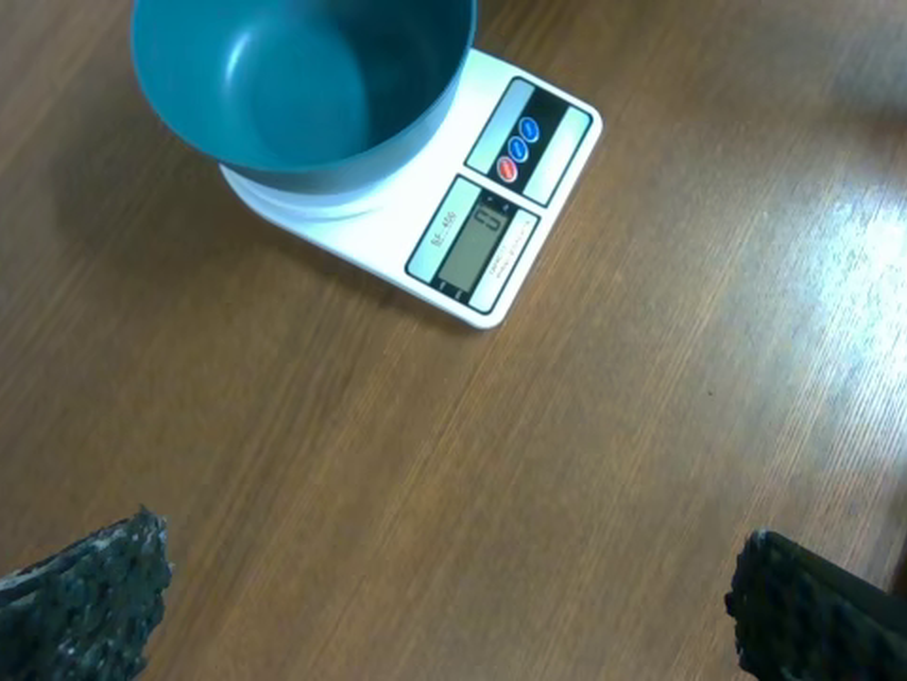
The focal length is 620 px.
### Please find the distance between the scale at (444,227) and the gripper's fingertips.
27.7 centimeters

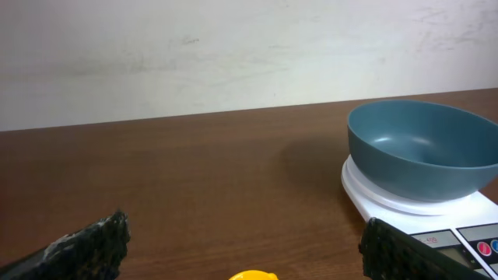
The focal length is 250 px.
### Please find the distance between the white digital scale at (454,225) and the gripper's fingertips.
29.1 centimeters

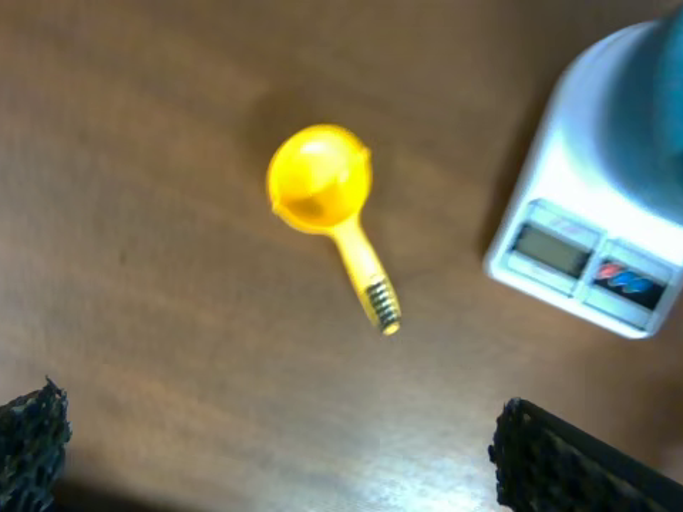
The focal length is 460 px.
### Please find the distance between the white digital scale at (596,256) and the gripper's fingertips.
34.3 centimeters

